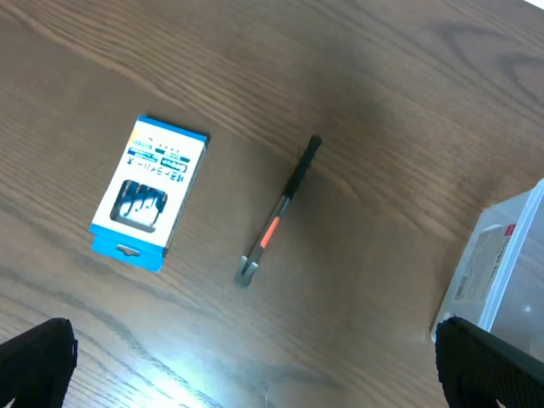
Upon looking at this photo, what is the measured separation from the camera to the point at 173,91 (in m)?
0.422

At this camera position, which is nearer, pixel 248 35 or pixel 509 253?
pixel 509 253

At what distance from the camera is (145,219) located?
366mm

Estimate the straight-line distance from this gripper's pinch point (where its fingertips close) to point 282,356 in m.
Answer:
0.301

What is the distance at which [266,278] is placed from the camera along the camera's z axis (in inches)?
15.19

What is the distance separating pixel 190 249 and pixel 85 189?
5.19 inches

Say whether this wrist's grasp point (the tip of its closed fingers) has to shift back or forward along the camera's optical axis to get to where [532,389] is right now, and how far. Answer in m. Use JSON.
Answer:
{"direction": "back", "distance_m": 0.031}

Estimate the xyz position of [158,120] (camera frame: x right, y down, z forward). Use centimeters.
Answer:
(-12.9, -9.4, 41.2)

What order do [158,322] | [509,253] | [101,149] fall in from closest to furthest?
[509,253]
[158,322]
[101,149]

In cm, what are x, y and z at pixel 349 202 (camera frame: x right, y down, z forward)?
(8.6, -0.2, 41.2)

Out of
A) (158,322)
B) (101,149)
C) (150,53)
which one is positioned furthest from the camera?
(150,53)

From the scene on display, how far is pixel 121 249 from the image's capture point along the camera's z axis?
0.375 meters

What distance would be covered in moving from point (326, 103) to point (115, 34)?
0.873ft

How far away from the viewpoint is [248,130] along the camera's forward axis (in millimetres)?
419

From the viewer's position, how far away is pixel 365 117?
1.432 ft

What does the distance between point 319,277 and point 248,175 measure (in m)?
0.134

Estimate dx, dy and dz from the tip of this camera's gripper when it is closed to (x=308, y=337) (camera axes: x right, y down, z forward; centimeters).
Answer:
(4.2, 10.2, 28.2)

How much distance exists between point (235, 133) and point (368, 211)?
0.173 meters

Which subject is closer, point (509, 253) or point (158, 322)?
point (509, 253)

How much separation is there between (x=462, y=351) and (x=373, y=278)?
1.053ft

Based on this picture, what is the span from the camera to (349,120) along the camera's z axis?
433 mm

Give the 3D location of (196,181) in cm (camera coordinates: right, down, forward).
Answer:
(-8.3, -2.4, 40.0)

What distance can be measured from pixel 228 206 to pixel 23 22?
0.334 metres

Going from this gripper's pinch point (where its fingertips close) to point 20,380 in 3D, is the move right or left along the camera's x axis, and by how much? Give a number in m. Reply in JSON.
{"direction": "left", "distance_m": 0.047}

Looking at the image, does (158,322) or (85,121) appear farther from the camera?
(85,121)

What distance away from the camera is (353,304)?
15.28 inches

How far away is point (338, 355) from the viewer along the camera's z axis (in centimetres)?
37.6
